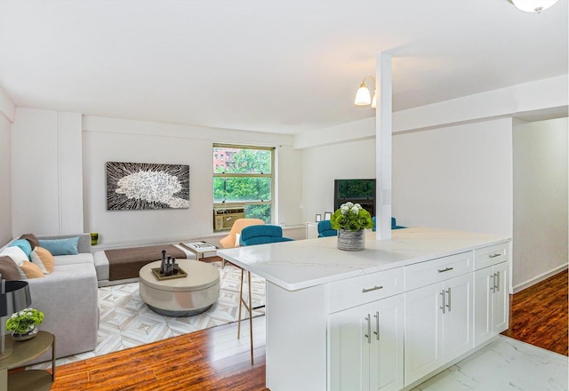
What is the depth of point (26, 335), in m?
2.105
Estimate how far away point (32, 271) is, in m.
2.766
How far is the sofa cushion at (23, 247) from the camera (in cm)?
360.7
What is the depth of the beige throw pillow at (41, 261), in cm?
341.0
